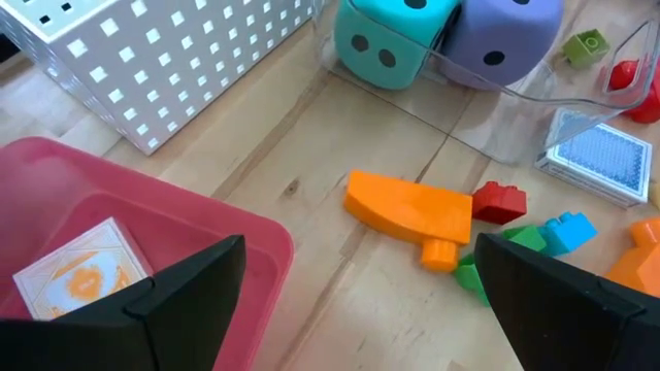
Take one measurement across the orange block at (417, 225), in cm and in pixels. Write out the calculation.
Actual size ≈ 9.4 cm
Edge pixels: (346, 209), (469, 237)
Size in the image = √((469 - 346)² + (237 - 209)²) = 126 px
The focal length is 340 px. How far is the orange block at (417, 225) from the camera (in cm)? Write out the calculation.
Depth = focal length × actual size / size in the image = 340 × 9.4 / 126 = 25.4 cm
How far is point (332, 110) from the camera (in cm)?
30.7
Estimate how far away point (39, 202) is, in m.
0.23
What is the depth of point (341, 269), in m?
0.25
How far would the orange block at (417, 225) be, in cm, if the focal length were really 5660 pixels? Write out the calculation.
Depth = focal length × actual size / size in the image = 5660 × 9.4 / 126 = 422.3 cm
